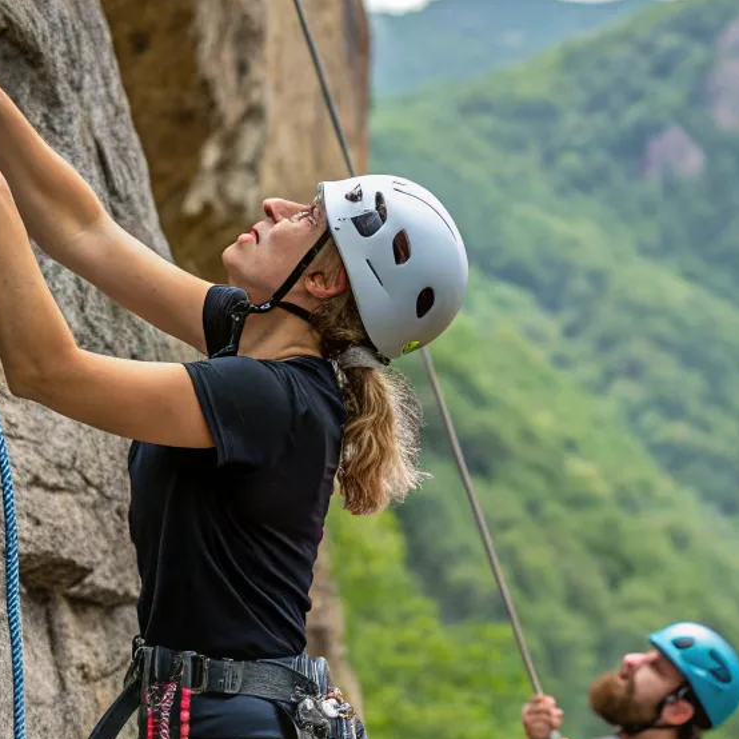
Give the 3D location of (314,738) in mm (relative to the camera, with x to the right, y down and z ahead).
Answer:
(-103, 688, 3005)

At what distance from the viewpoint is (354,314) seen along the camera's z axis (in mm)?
3194

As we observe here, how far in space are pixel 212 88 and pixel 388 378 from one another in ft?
15.9

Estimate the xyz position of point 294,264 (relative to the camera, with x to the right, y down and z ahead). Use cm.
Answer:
(-15, -20, 319)

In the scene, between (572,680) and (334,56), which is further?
(572,680)

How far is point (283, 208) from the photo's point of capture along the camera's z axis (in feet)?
11.1

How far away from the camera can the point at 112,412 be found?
2.67 metres

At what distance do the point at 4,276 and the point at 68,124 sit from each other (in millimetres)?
1728

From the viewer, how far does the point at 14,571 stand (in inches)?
110

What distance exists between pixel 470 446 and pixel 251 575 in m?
44.9

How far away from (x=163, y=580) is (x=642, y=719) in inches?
106

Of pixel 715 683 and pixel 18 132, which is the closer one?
pixel 18 132

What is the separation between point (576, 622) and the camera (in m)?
42.7

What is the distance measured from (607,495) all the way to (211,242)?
1908 inches

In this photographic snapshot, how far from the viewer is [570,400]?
73.4m

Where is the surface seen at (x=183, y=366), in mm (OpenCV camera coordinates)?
(-318, -5, 2785)

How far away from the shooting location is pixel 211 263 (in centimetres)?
923

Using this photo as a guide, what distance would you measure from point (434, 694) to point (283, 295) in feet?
56.1

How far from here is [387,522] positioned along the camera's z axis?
86.4ft

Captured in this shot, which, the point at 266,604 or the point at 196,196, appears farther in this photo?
the point at 196,196

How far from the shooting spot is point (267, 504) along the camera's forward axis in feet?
9.53

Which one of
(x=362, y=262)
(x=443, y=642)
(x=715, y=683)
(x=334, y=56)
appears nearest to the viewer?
(x=362, y=262)

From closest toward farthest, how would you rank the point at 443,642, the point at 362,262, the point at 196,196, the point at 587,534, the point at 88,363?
1. the point at 88,363
2. the point at 362,262
3. the point at 196,196
4. the point at 443,642
5. the point at 587,534
